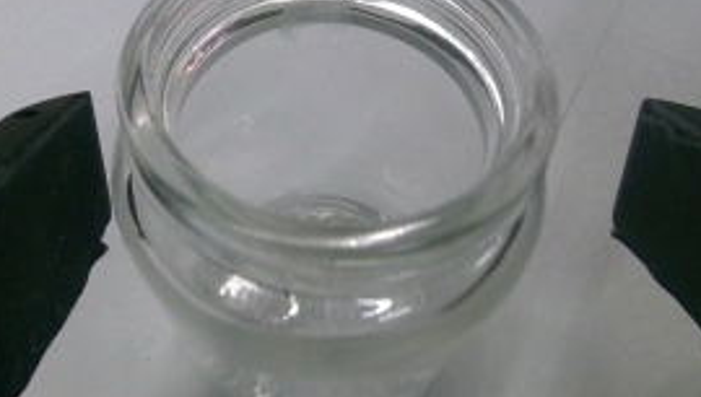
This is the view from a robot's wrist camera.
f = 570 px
range to the jar at pixel [336, 185]: 19.0 cm
range to the point at [681, 206]: 7.5 cm
range to the point at [149, 393]: 15.1 cm
range to the point at [24, 234]: 7.1 cm
